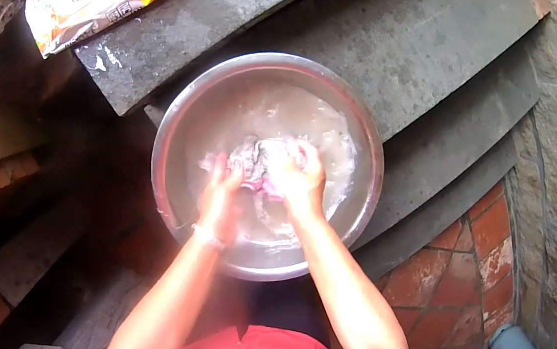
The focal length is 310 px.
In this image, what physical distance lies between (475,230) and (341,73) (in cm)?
124.0

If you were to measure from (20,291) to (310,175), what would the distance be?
821 mm

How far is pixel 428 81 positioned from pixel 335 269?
1.362 feet

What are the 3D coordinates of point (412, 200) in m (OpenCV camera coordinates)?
(0.382, 0.067, 0.806)

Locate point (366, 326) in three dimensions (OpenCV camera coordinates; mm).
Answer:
(116, 184, 339)

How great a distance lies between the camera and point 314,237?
0.402 m

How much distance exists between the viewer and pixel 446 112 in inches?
29.18

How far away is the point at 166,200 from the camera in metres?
0.440

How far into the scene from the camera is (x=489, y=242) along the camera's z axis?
130.3 centimetres

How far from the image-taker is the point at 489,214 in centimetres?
127.7

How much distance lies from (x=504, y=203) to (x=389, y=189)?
100.0 cm

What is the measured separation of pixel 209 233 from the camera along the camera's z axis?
394mm

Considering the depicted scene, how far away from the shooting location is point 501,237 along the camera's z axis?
130.5cm

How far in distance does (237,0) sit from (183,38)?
3.47 inches

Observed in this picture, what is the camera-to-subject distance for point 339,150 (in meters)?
0.524

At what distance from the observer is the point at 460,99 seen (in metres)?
0.732

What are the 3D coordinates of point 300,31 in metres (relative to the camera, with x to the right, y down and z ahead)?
(0.046, -0.248, 0.496)

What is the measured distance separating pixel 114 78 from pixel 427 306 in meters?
1.664
